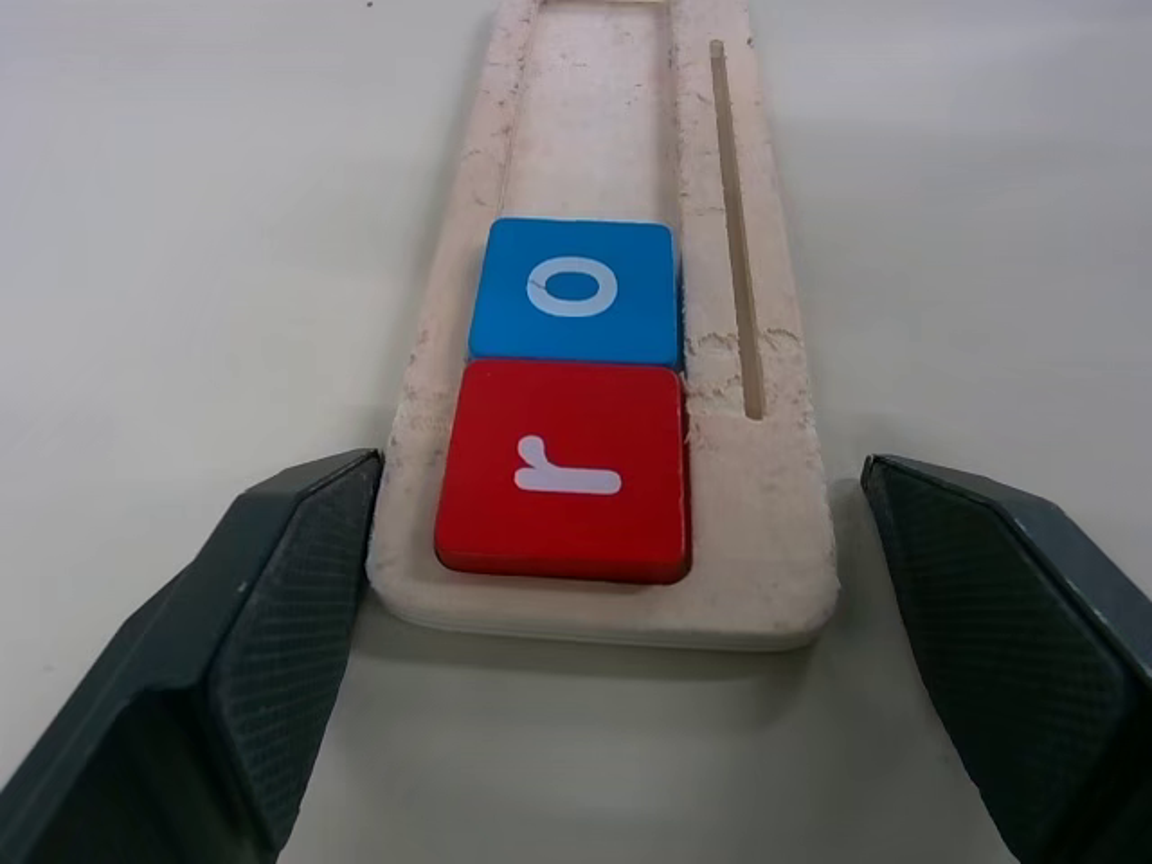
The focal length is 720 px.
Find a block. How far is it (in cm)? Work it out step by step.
Position in the image: (566, 485)
Edge pixels: (447, 463), (684, 477)
Size in the image = √((684 − 447)² + (477 − 463)²) = 237 px
Physical size ≈ 3.0 cm
Distance from the camera = focal length × physical size / size in the image = 720 × 3.0 / 237 = 9.1 cm
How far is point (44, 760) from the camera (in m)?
0.053
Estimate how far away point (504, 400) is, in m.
0.095
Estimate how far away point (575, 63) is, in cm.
16.0
